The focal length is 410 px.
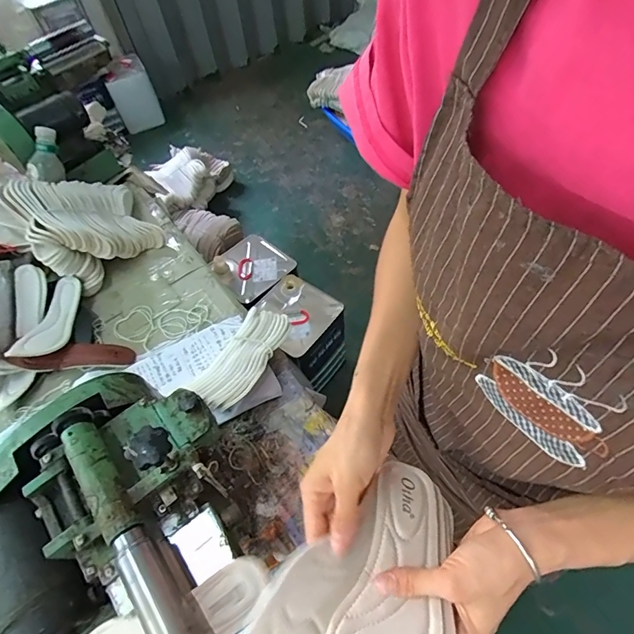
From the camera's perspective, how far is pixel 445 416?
0.410 metres

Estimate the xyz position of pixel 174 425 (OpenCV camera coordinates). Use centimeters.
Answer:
(-16.5, 12.6, 47.3)

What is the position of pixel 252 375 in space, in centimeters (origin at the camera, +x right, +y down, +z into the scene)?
(-10.6, 9.6, 67.3)

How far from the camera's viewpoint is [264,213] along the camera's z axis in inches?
80.89

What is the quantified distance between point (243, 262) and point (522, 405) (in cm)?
122.2

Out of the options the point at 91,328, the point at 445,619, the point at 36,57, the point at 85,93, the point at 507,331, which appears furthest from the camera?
the point at 85,93

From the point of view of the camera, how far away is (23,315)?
2.822 feet

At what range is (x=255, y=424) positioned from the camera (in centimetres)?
68.2

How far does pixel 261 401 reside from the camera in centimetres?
70.9

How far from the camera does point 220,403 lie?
0.635m

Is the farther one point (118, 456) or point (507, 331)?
point (118, 456)

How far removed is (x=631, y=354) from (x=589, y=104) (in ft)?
0.390

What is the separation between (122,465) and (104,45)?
3.986ft

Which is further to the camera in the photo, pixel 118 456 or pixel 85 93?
pixel 85 93

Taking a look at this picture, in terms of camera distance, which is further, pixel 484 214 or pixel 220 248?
pixel 220 248

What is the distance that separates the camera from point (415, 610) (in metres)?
0.293

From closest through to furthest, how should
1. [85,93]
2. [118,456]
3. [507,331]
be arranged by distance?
[507,331]
[118,456]
[85,93]

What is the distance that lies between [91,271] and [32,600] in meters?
0.655

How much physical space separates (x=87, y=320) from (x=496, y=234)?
867mm

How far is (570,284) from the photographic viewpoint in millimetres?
187

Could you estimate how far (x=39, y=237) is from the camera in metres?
0.808

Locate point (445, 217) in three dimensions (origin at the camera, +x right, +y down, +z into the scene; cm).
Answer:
(7.6, -5.9, 24.7)

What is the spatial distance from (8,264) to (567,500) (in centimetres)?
108.1
